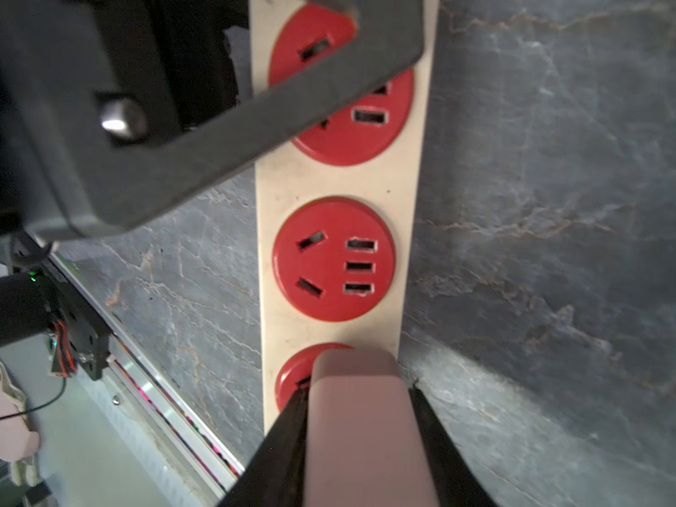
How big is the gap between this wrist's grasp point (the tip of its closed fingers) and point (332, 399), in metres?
0.03

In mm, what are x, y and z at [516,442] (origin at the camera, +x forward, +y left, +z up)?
(108, -70, -69)

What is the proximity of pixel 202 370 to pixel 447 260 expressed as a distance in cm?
18.8

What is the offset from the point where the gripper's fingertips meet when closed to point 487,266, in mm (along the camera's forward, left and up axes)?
(3, -48, 44)

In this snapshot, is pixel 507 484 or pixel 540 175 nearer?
pixel 540 175

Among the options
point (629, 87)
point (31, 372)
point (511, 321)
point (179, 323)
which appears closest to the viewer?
point (629, 87)

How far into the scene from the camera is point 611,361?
87 mm

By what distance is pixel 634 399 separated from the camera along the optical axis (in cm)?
8.7

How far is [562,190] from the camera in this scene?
0.08m

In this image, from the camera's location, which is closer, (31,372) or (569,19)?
(569,19)

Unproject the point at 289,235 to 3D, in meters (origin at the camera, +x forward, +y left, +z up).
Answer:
(0.081, 0.013, 0.005)

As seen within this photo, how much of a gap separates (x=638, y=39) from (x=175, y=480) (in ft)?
1.28

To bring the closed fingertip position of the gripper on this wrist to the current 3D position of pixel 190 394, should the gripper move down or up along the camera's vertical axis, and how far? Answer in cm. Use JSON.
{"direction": "down", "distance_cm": 5.2}

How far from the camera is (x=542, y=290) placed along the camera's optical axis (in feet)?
0.30

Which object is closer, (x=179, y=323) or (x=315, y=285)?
(x=315, y=285)

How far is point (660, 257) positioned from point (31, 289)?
46.4cm

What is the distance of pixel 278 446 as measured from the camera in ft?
0.22

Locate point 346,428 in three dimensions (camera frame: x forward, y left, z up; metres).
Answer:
(0.067, -0.002, -0.038)

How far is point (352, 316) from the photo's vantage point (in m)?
0.09

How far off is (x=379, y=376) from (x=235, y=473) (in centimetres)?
20.4

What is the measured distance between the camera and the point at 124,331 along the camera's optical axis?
0.855 ft

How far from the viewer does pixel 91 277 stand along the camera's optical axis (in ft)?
0.89

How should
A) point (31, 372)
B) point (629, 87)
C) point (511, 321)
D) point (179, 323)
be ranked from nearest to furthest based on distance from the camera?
point (629, 87)
point (511, 321)
point (179, 323)
point (31, 372)

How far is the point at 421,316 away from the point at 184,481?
27.6 cm

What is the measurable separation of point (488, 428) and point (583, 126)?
0.11 m

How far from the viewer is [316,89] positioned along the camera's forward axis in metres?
0.06

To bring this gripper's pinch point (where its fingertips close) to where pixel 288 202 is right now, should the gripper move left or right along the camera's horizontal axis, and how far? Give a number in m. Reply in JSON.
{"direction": "left", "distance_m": 0.019}
